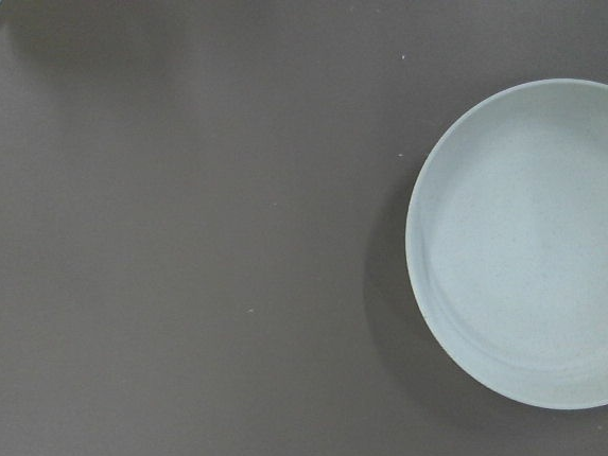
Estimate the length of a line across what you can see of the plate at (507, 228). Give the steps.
Real size ~ 18.8 cm
Edge pixels: (506, 90), (506, 396)
Size in the image = 396 - 90 = 306 px
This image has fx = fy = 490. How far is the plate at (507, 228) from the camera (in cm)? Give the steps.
Depth = focal length * real size / size in the image = 490 * 18.8 / 306 = 30.1 cm
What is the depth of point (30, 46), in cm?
32.4
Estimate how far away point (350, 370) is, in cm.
32.1
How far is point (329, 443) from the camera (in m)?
0.319
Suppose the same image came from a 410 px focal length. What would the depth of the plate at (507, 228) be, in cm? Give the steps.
Depth = focal length * real size / size in the image = 410 * 18.8 / 306 = 25.2 cm
